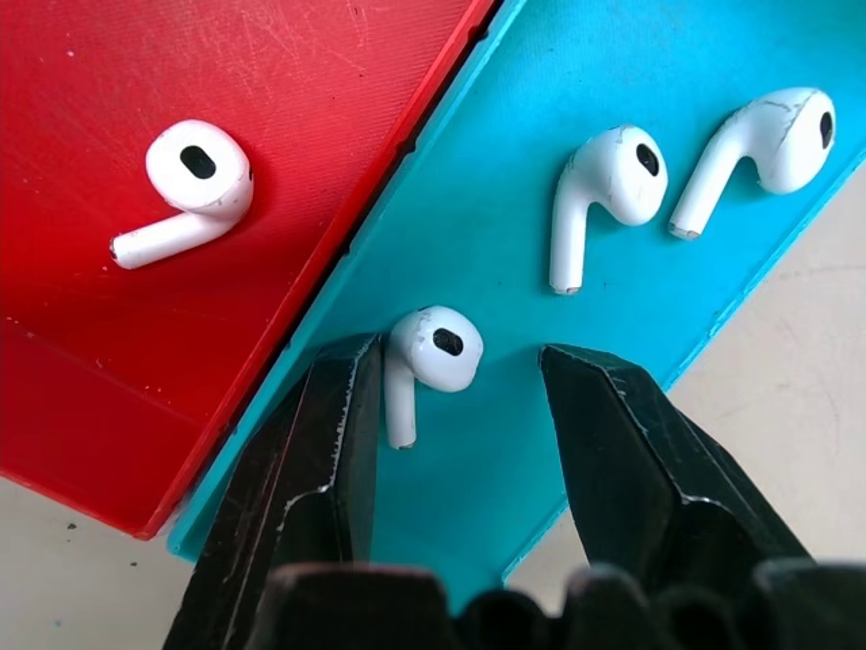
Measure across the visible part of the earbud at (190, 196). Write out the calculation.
Physical size: about 2.4 cm
Edge pixels: (167, 257), (217, 129)
Apparent size = sqrt((217 - 167)^2 + (257 - 129)^2) = 137 px
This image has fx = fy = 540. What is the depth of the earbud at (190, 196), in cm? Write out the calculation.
Distance = focal length * physical size / apparent size = 540 * 2.4 / 137 = 9.5 cm
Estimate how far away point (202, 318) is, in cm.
10.0
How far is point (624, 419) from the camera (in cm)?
7.1
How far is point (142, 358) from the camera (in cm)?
10.3
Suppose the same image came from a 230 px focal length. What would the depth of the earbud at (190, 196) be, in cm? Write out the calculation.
Distance = focal length * physical size / apparent size = 230 * 2.4 / 137 = 4.0 cm
